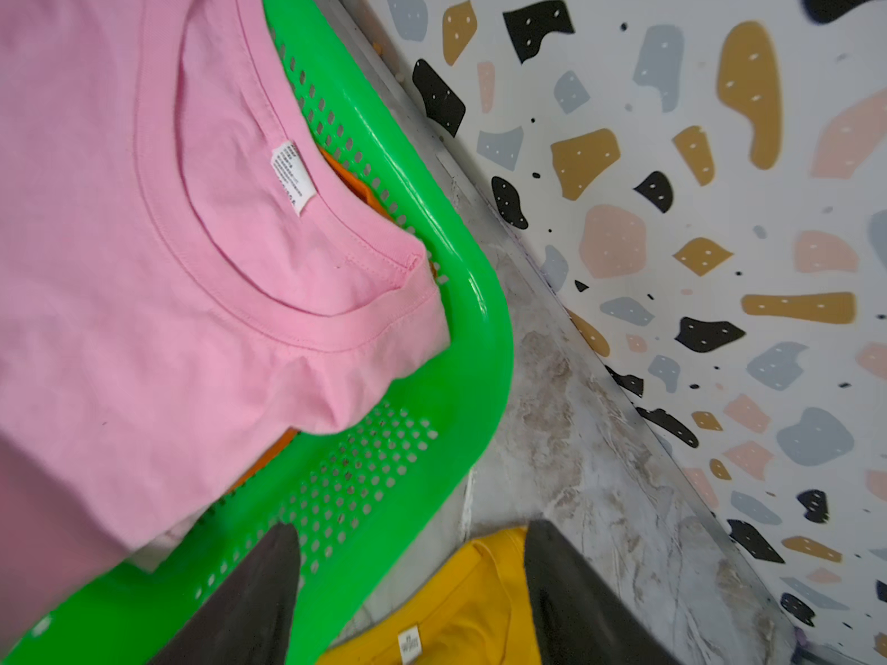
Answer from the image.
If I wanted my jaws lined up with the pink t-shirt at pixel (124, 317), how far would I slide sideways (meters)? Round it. About 0.14 m left, I think.
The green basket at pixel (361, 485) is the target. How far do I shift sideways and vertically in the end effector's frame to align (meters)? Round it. You'd move 0.03 m left and 0.06 m down.
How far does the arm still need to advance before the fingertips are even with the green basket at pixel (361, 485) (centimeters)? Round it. About 7 cm, forward only.
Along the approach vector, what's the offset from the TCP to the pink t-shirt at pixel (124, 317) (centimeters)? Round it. 9 cm.
